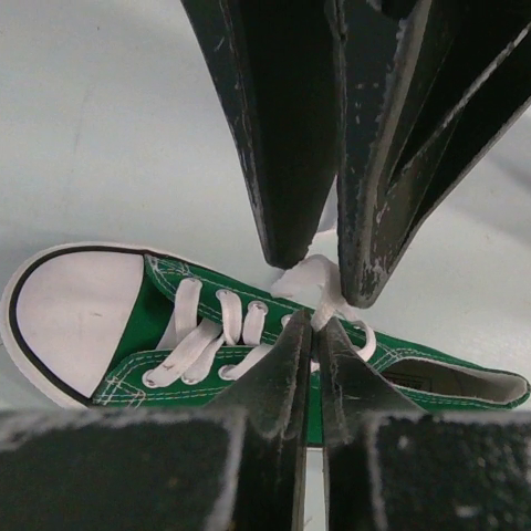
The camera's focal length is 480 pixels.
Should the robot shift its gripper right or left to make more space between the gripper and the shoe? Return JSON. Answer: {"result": "right"}
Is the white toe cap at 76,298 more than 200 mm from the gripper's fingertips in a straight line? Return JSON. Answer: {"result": false}
